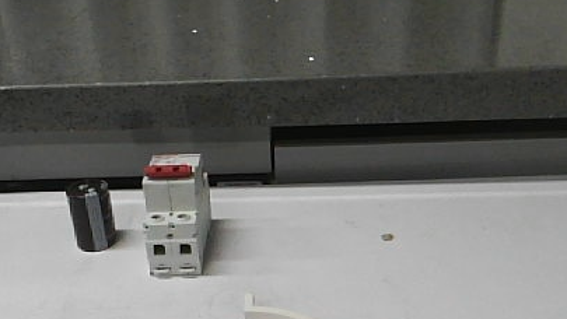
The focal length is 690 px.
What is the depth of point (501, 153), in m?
0.561
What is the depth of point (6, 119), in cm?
54.9
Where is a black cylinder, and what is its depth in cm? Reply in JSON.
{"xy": [87, 196], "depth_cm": 48.6}
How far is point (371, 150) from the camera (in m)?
0.568
